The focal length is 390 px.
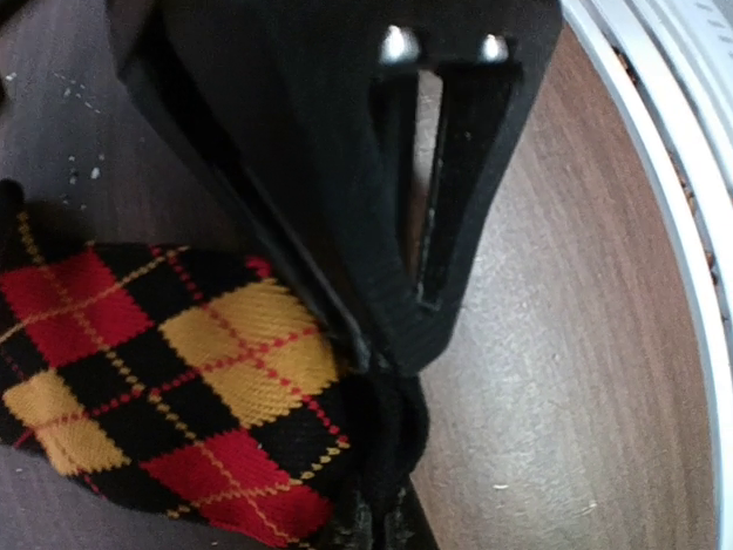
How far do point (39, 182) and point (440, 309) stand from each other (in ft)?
0.488

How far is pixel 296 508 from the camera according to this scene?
8.7cm

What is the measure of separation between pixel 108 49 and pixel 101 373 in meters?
0.128

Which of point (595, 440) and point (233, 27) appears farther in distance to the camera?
point (595, 440)

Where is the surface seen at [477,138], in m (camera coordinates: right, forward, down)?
(0.019, 0.063, -0.023)

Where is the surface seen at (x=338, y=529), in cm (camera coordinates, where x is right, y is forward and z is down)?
(-0.6, 6.5, 4.9)

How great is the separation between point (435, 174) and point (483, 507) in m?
0.089

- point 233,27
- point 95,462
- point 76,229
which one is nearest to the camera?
point 233,27

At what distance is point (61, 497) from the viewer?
0.302 feet

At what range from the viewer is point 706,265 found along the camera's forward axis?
107mm

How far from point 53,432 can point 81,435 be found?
1.3 cm

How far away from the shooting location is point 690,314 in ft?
0.341

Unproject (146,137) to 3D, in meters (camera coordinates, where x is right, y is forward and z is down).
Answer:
(-0.074, 0.114, -0.046)

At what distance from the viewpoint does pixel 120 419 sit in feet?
0.296

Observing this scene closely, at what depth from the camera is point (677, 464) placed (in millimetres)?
95

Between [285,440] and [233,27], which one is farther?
[285,440]

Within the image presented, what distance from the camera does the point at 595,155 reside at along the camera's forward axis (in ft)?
0.372

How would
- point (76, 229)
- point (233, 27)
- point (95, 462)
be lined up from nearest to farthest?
point (233, 27) < point (95, 462) < point (76, 229)

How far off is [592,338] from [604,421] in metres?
0.026

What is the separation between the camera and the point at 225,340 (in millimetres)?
94

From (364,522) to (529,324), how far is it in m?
0.068

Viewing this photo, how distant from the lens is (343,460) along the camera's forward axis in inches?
3.53

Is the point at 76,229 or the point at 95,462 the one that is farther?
the point at 76,229
